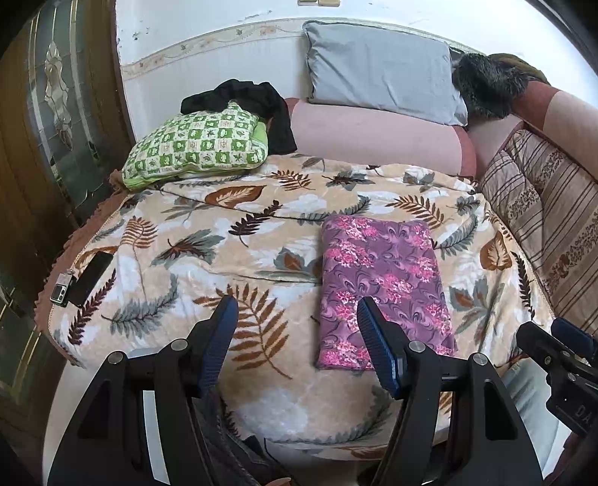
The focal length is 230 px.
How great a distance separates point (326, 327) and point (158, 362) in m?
0.260

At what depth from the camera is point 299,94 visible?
850mm

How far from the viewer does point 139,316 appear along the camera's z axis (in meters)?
0.325

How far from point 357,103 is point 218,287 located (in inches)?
30.16

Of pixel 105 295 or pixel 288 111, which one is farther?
pixel 288 111

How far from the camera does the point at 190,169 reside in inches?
25.48

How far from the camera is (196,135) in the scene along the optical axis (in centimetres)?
60.2

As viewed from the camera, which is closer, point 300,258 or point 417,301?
point 417,301

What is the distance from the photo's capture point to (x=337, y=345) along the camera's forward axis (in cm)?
27.9

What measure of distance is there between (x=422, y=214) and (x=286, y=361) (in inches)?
19.67

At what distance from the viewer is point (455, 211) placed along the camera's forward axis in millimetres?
561

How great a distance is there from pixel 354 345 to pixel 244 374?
159 millimetres

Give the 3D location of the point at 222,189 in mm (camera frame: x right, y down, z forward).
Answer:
(-219, -155, 630)

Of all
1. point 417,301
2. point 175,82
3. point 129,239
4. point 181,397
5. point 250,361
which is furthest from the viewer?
point 175,82

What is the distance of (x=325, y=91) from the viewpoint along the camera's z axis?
717 mm

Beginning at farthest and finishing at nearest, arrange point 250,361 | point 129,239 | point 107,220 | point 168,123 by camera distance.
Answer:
point 168,123
point 107,220
point 129,239
point 250,361

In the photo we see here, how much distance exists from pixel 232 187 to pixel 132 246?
0.331 meters

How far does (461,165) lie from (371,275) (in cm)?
66.4

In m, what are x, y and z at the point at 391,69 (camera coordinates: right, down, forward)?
(0.343, -0.641, 0.630)

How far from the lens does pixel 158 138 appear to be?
59.8cm

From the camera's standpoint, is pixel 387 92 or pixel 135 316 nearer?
pixel 135 316

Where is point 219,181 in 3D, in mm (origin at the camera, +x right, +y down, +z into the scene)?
(-241, -186, 660)

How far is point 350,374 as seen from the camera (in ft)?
0.922
